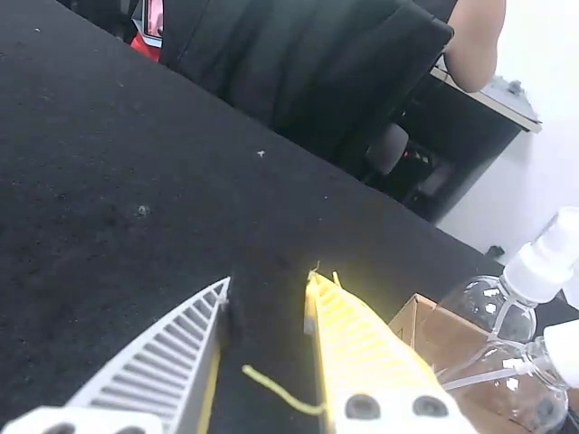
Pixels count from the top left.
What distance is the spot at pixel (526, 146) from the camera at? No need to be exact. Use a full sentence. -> By my estimate, the spot at pixel (526, 146) is 50 in from the camera.
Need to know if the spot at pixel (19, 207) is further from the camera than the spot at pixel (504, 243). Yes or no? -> no
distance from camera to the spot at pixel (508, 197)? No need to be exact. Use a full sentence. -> The spot at pixel (508, 197) is at a depth of 52 in.
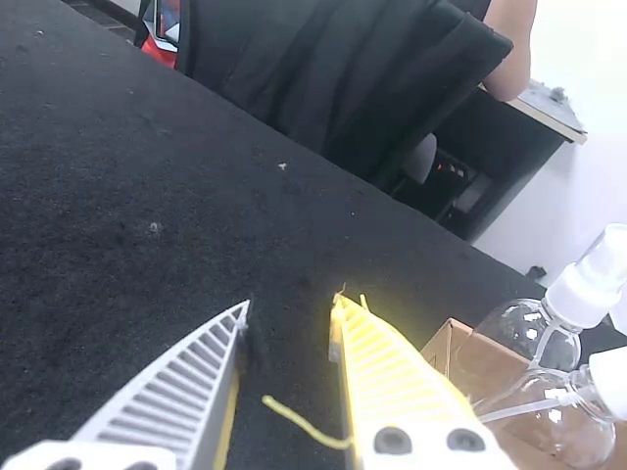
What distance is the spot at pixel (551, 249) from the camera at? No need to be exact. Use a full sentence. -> By my estimate, the spot at pixel (551, 249) is 53 in from the camera.
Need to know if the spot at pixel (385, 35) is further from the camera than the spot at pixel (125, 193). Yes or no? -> yes
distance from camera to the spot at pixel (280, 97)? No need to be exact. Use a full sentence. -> The spot at pixel (280, 97) is at a depth of 21 in.
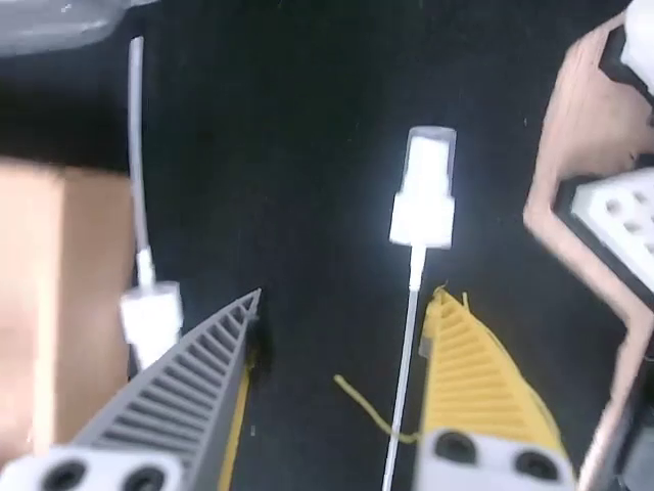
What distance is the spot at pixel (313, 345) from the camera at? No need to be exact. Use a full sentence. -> By my estimate, the spot at pixel (313, 345) is 8 in from the camera.
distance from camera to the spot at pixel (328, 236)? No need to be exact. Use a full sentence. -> The spot at pixel (328, 236) is at a depth of 8 in.
